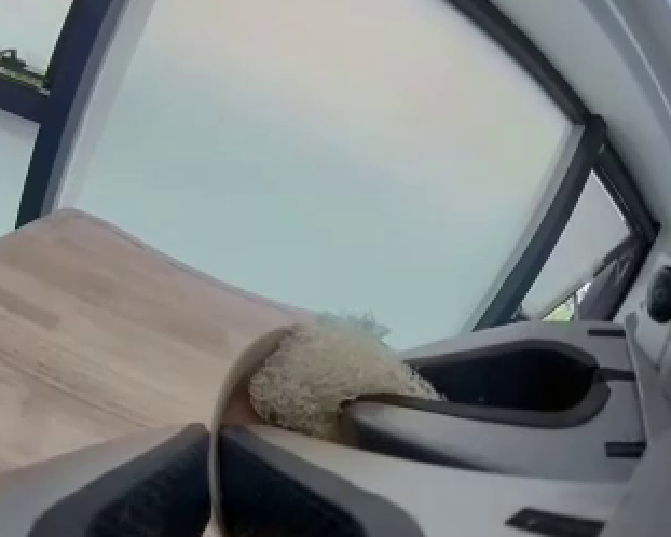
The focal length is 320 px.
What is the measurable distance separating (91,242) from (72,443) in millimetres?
384

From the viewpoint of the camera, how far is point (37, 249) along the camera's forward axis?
0.33 m

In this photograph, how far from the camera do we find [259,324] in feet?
1.83

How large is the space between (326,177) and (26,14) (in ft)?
3.96

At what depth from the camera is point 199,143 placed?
2.711 ft

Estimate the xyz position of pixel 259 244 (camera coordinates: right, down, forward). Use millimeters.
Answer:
(-231, -75, 1001)

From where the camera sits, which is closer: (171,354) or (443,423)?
(443,423)

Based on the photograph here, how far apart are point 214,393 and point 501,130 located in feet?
4.06

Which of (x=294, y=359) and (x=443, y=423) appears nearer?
(x=443, y=423)

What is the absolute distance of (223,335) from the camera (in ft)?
1.50

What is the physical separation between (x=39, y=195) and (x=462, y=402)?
3.272ft

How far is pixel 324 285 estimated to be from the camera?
1.13m

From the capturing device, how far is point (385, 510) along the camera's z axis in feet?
0.18

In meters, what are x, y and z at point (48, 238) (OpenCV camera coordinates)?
(-0.438, -0.046, 0.370)

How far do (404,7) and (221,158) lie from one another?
0.73 metres

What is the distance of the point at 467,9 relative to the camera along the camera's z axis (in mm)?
896

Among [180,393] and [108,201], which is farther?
[108,201]

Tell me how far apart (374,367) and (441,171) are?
1100mm

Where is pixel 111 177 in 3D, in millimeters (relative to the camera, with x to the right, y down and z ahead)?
(-637, -274, 769)

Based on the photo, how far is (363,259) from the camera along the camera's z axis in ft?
3.74

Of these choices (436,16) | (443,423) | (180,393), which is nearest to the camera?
(443,423)

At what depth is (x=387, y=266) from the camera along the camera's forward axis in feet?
3.87

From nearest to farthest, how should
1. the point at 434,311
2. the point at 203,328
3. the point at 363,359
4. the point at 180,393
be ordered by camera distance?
the point at 363,359, the point at 180,393, the point at 203,328, the point at 434,311
